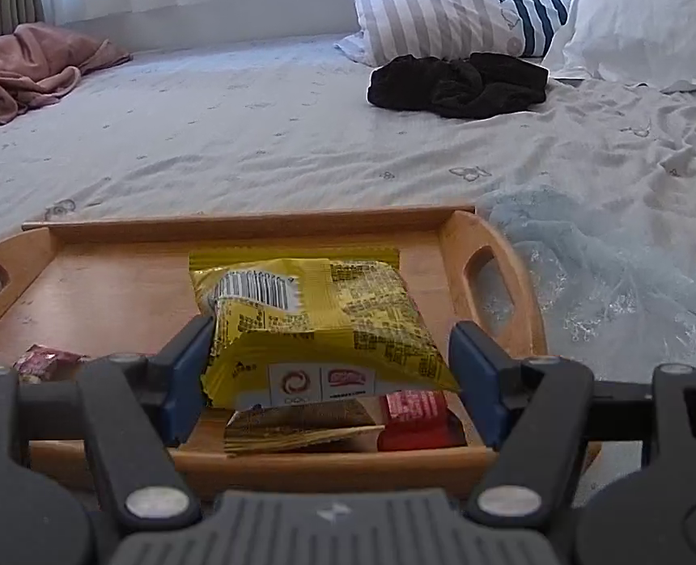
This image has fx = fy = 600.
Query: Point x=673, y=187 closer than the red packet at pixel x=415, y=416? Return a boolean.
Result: False
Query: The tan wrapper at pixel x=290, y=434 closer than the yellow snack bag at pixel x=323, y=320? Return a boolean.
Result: False
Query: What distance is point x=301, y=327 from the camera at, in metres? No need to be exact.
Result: Roughly 0.14 metres
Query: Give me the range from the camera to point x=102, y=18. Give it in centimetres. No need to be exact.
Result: Roughly 159 centimetres
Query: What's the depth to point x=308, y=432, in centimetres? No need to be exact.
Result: Roughly 24 centimetres
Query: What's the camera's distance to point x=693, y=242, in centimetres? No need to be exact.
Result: Roughly 39 centimetres
